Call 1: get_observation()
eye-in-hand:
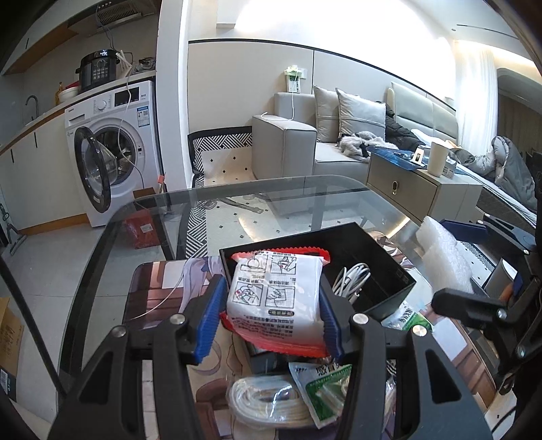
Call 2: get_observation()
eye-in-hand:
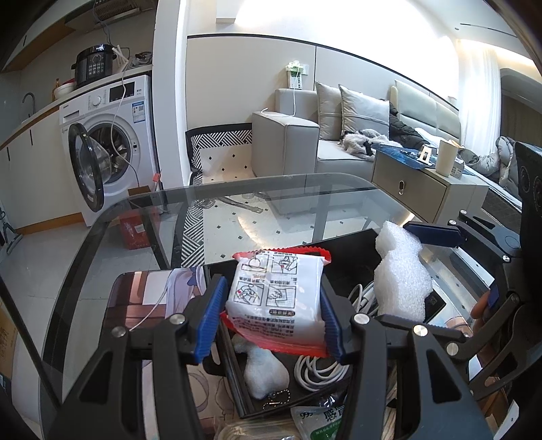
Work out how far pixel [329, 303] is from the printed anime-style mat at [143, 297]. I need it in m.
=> Approximately 0.218 metres
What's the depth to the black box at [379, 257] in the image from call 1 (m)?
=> Approximately 0.219 metres
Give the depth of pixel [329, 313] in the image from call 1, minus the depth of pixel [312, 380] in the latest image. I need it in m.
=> -0.057 metres
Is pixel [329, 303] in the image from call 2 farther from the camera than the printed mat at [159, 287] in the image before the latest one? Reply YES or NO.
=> NO
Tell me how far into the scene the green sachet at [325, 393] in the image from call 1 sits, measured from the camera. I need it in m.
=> Approximately 0.126 metres
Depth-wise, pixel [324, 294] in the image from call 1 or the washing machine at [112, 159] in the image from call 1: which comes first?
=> Pixel [324, 294] in the image from call 1
